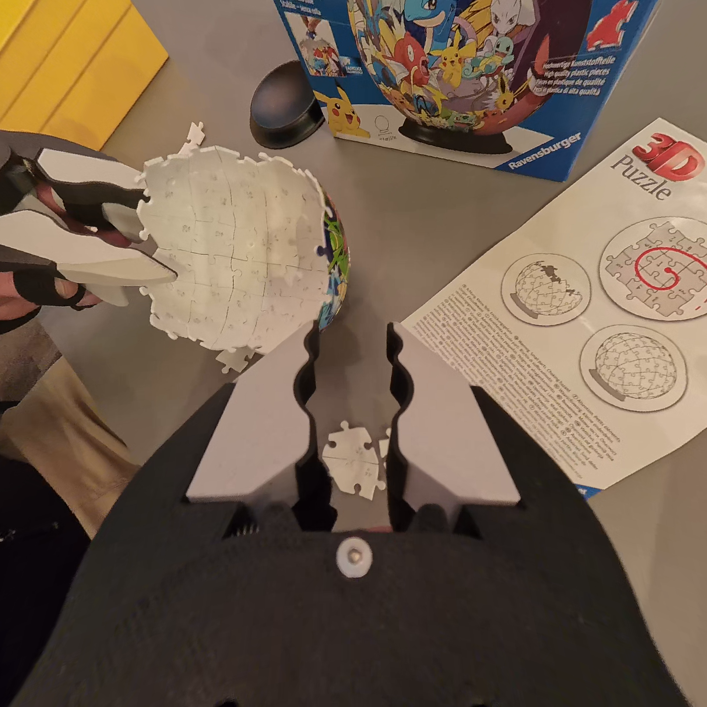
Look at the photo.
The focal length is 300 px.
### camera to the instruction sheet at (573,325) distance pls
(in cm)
roughly 18.2 cm

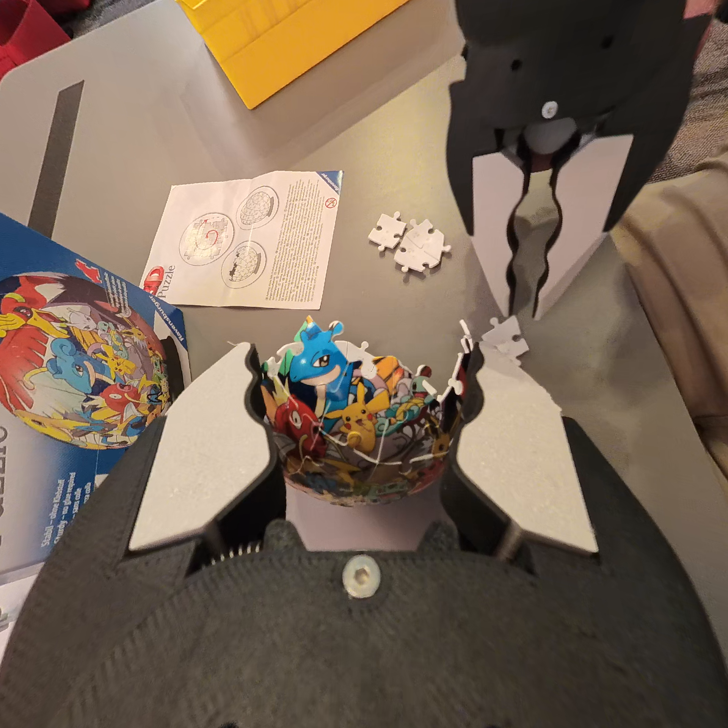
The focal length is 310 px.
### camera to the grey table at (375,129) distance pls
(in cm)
roughly 30.6 cm

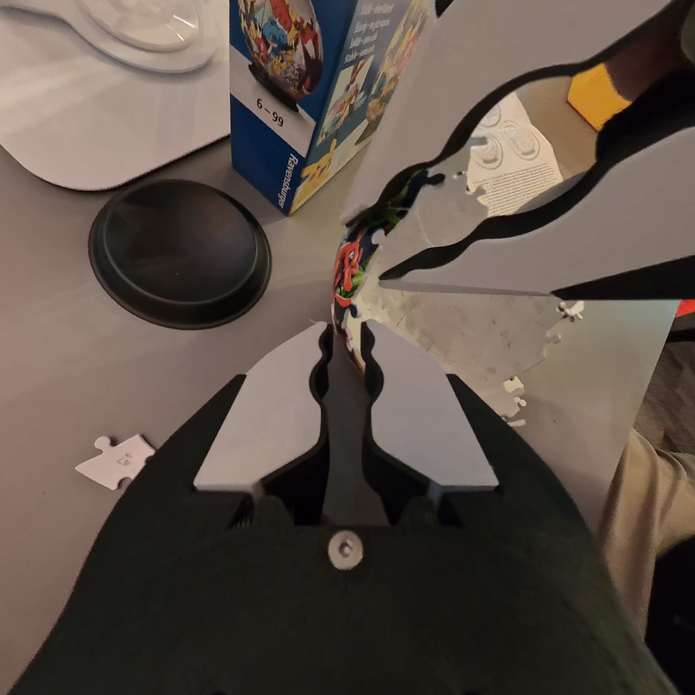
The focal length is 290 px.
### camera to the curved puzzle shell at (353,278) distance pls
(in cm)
roughly 11.4 cm

